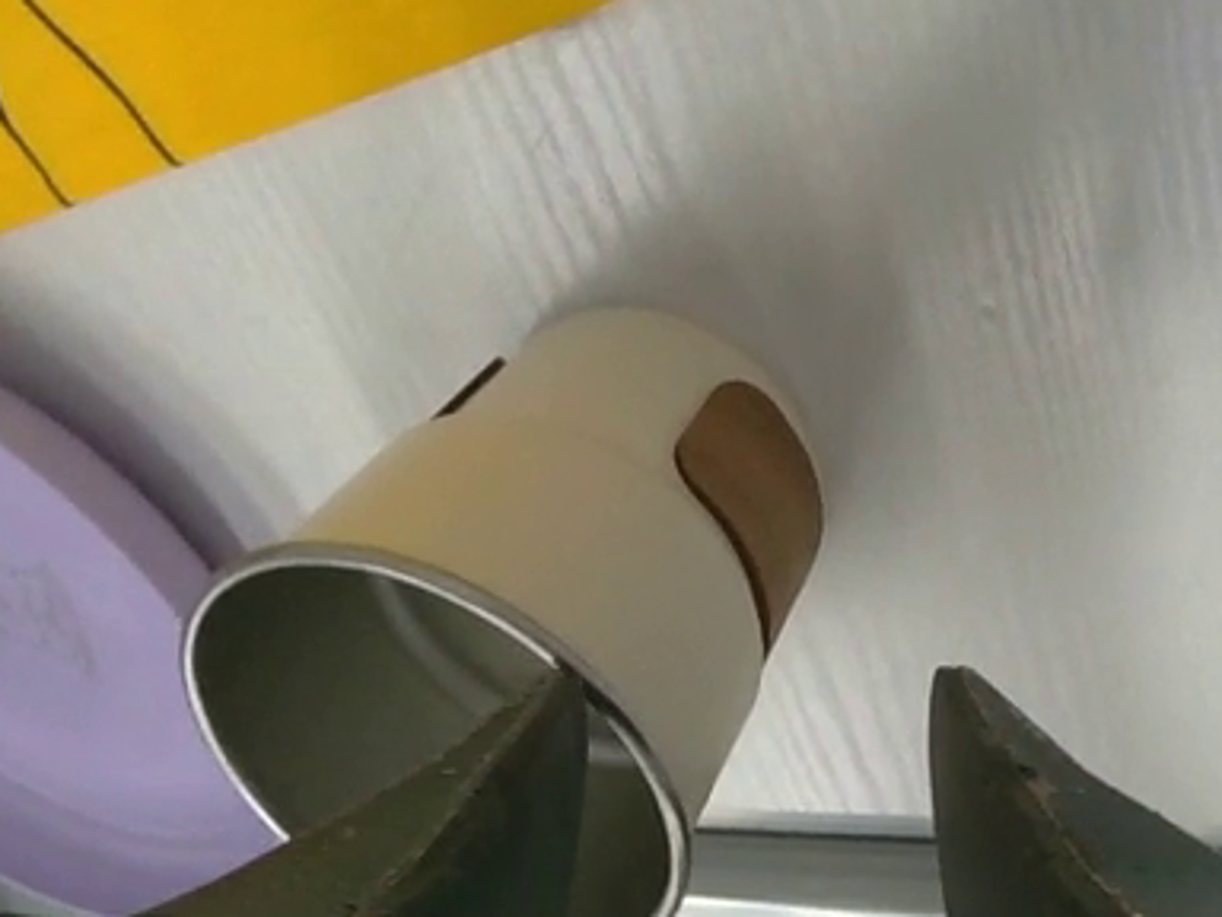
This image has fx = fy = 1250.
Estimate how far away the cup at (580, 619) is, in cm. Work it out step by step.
Physical span ~ 6.4 cm
Edges: (323, 506), (751, 695)
Apparent span = sqrt((751 - 323)**2 + (695 - 506)**2) = 468 px
Distance from the camera = focal length * physical span / apparent span = 1250 * 6.4 / 468 = 17.1 cm
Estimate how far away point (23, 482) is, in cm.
30.4
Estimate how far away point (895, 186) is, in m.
0.19
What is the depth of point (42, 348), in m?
0.27
